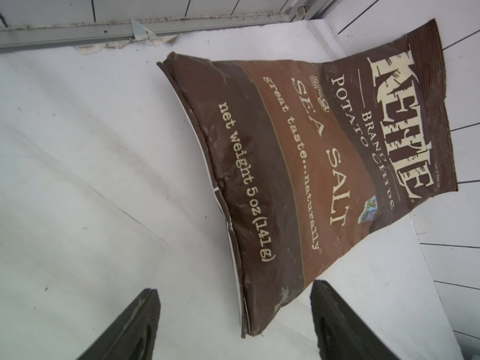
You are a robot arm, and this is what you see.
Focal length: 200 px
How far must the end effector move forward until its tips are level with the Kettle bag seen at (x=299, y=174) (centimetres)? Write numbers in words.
Six centimetres
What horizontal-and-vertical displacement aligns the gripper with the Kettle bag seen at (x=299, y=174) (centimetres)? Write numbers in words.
Right five centimetres / up three centimetres
